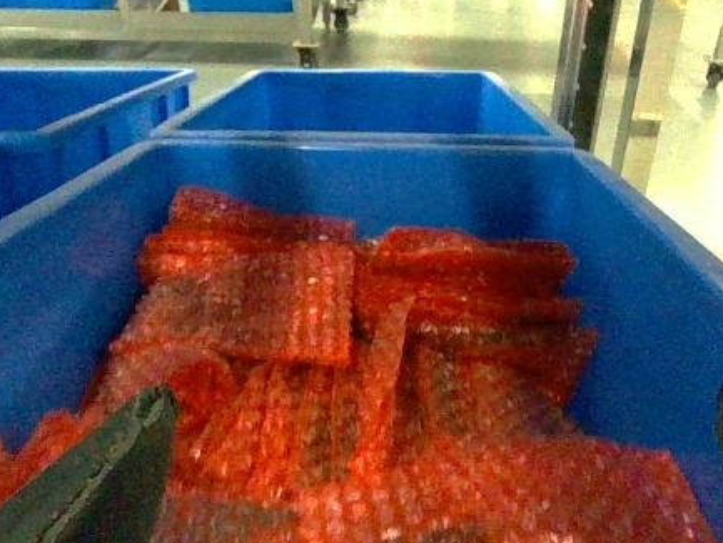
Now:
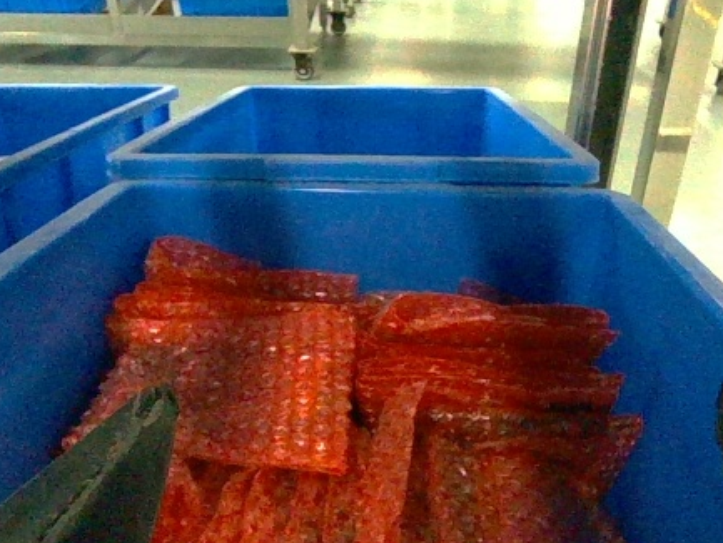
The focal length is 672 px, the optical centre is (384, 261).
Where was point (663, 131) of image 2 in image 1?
[637, 115]
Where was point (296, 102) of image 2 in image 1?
[306, 84]
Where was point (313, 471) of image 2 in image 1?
[321, 365]
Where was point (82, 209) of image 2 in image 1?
[124, 160]
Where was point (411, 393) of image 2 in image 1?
[402, 306]
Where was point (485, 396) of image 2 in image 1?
[465, 312]
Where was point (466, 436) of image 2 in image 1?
[449, 347]
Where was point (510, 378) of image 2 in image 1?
[486, 298]
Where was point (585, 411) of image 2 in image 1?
[550, 326]
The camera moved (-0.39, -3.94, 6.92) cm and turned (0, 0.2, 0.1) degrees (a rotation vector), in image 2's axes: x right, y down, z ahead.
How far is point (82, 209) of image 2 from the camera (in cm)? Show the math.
Match in image 1: (124, 160)
Lens distortion: small
Corrected for the turn = (124, 160) rotated by (0, -0.2, -0.1) degrees = (121, 160)
Parallax in y = 160 - 209 = -49 px
Pixels from centre = 160 - 261 = -101 px
Depth = (focal length · move down - pixels from centre · move ahead) / parallax = (672 · (-3.94) - (-101) · 6.92) / (-49) = (-2647.68 - (-698.92)) / (-49) = -1948.76 / (-49) = 39.8 cm
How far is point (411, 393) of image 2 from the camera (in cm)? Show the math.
Match in image 1: (402, 306)
Lens distortion: small
Corrected for the turn = (402, 306) rotated by (0, -0.2, -0.1) degrees = (400, 306)
Parallax in y = 306 - 393 = -87 px
Pixels from centre = 306 - 261 = 45 px
Depth = (focal length · move down - pixels from centre · move ahead) / parallax = (672 · (-3.94) - 45 · 6.92) / (-87) = (-2647.68 - 311.4) / (-87) = -2959.08 / (-87) = 34.0 cm
